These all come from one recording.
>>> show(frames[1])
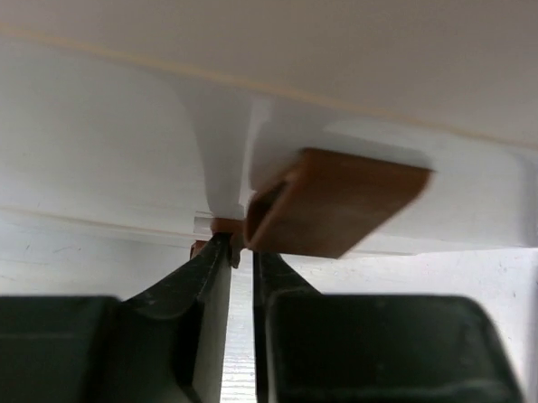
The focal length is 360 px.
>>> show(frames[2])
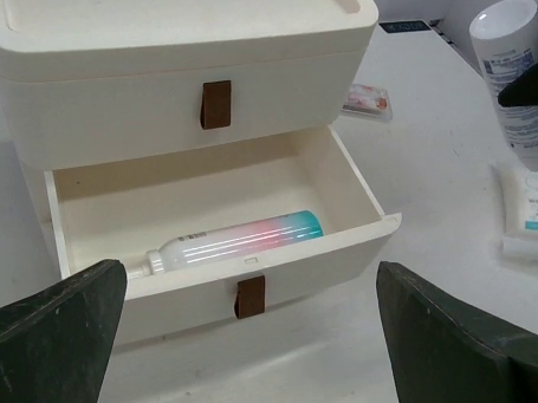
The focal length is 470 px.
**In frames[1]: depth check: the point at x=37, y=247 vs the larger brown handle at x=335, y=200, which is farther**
point at x=37, y=247

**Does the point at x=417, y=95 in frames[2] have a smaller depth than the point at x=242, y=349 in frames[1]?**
no

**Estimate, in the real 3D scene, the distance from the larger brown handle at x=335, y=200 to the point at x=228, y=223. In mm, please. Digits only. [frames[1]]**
70

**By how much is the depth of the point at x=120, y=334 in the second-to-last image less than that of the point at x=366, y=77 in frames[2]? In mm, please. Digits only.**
709

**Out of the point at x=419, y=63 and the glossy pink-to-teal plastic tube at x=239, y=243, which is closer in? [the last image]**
glossy pink-to-teal plastic tube at x=239, y=243

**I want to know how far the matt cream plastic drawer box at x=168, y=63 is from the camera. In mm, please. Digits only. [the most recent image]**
293

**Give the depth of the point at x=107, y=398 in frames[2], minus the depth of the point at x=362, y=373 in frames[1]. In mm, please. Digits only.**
348

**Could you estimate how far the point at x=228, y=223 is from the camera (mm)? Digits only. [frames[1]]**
133

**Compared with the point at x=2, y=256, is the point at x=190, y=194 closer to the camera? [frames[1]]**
yes

